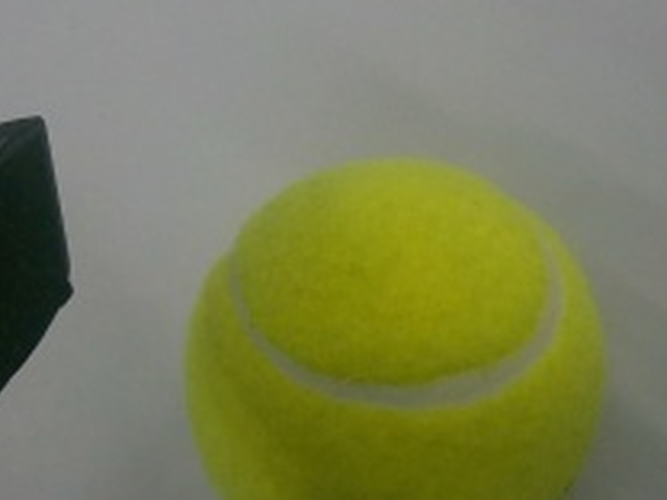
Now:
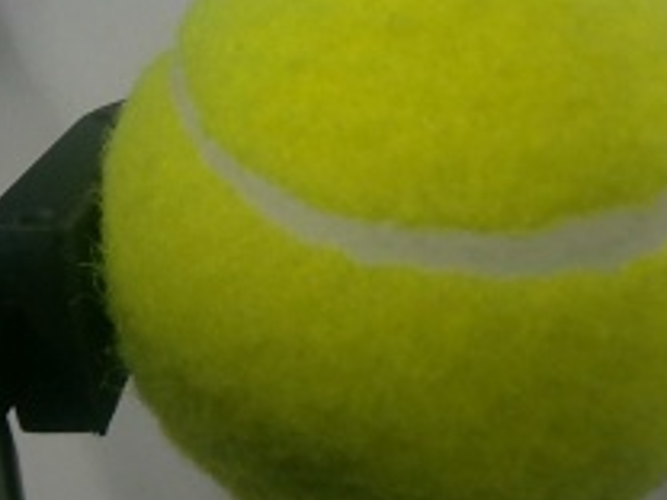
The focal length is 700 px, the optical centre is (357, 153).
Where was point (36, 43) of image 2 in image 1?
out of view
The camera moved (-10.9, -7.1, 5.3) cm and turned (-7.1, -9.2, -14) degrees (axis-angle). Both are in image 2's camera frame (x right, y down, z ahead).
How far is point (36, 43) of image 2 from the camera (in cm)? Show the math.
Same point in image 1: out of view, so can't triangulate
Depth by eye ≈ 21.1 cm
